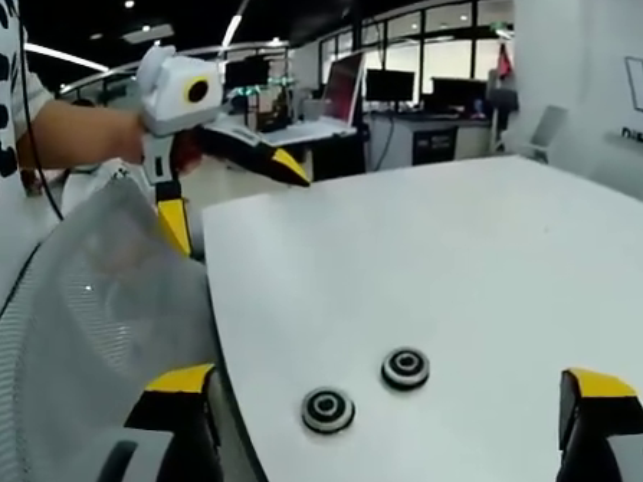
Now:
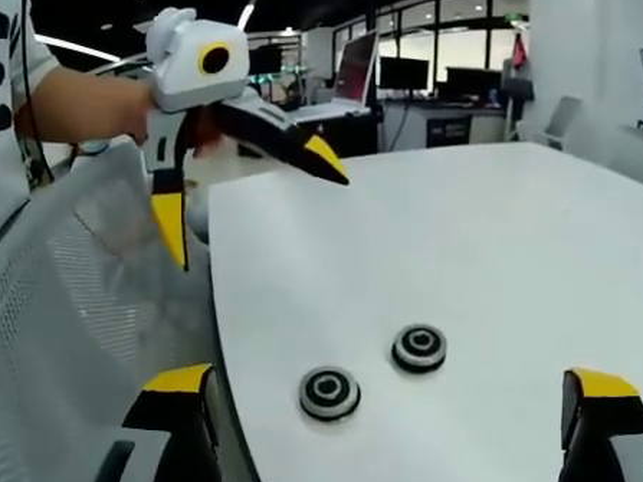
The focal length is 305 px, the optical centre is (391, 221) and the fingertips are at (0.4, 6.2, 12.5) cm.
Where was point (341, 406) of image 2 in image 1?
[338, 421]
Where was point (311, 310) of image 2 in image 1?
[306, 332]
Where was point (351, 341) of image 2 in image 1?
[342, 360]
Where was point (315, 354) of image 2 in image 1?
[311, 372]
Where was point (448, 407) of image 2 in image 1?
[436, 422]
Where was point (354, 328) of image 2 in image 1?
[344, 347]
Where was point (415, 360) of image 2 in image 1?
[401, 379]
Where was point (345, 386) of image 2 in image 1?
[342, 404]
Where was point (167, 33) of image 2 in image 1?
[156, 69]
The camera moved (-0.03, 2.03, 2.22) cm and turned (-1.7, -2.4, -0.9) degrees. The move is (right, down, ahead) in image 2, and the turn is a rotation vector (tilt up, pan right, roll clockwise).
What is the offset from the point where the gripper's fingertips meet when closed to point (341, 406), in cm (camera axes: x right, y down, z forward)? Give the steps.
Match in image 1: (338, 421)
Lens distortion: too large to triangulate
Depth by eye ≈ 17.3 cm
Right of the camera ≈ -3.3 cm
Down from the camera ≈ 12.2 cm
Offset = (right, down, depth) − fingertips = (-3.3, 12.2, 17.3) − (0.4, 6.2, 12.5) = (-3.7, 6.0, 4.8) cm
Between the fingers? no
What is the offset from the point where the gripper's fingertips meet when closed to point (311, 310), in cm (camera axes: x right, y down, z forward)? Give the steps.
Match in image 1: (306, 332)
Lens distortion: too large to triangulate
Depth by eye ≈ 28.1 cm
Right of the camera ≈ -7.7 cm
Down from the camera ≈ 8.6 cm
Offset = (right, down, depth) − fingertips = (-7.7, 8.6, 28.1) − (0.4, 6.2, 12.5) = (-8.1, 2.4, 15.6) cm
Between the fingers? no
